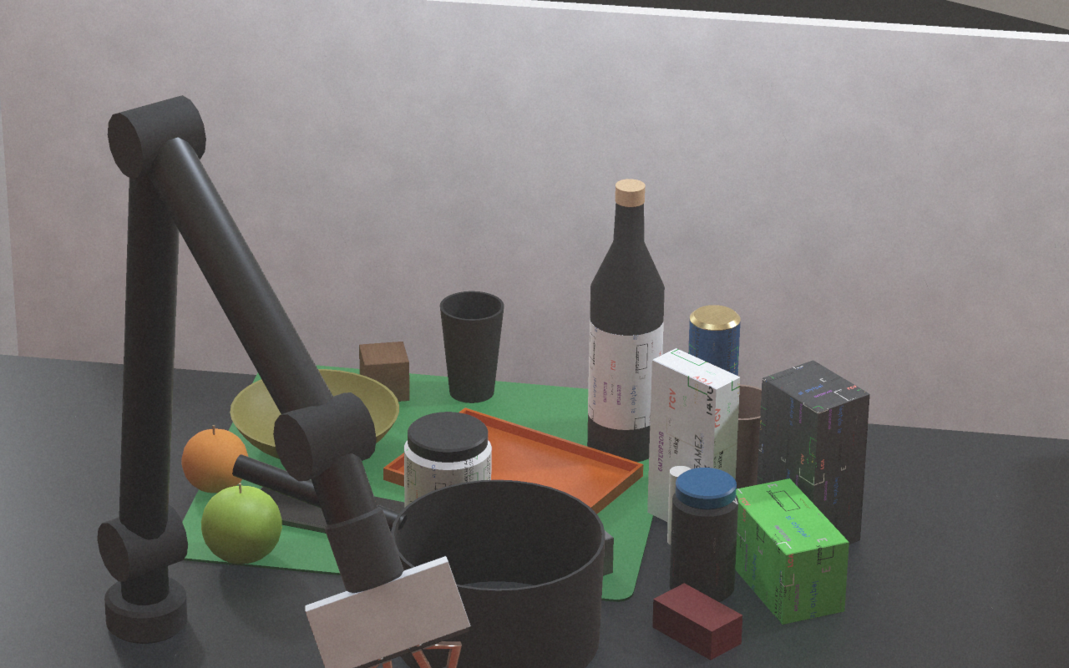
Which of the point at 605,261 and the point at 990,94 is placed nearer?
the point at 605,261

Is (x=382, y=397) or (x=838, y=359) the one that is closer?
(x=382, y=397)

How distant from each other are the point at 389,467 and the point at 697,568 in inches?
15.32

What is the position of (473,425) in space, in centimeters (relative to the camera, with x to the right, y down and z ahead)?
(-5.9, 9.0, 322.2)

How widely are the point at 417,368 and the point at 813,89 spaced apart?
0.60 m

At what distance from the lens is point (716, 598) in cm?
316.9

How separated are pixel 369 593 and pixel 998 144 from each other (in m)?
1.22

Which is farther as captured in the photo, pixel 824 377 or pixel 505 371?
pixel 505 371

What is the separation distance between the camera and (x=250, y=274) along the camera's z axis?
9.105ft

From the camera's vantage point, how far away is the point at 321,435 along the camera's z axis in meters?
2.70

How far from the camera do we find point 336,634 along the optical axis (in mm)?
2729

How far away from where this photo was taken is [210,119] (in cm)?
379.6

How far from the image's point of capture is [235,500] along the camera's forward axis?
10.495ft

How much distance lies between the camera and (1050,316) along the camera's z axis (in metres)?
3.76

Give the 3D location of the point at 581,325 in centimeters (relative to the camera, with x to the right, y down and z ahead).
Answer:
(5.5, -1.0, 384.9)

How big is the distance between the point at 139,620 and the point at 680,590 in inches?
20.25

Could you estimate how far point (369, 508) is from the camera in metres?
2.73
